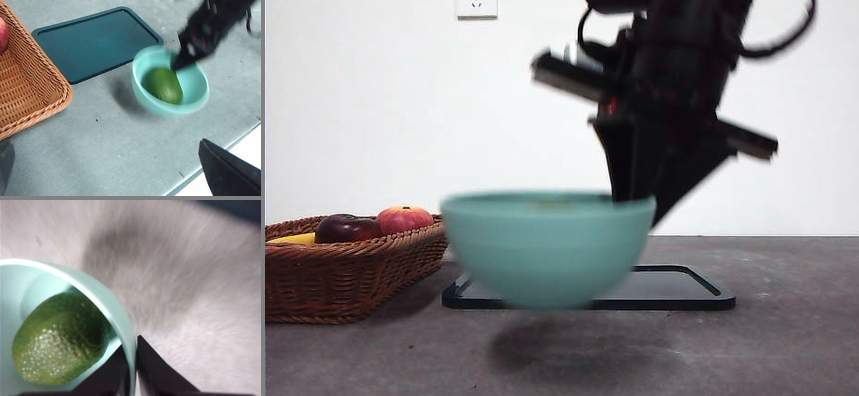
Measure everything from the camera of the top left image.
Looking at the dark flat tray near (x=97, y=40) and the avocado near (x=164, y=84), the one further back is the dark flat tray.
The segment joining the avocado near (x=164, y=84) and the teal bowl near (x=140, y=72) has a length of 4.5 centimeters.
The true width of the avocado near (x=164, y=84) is 5.5 centimeters.
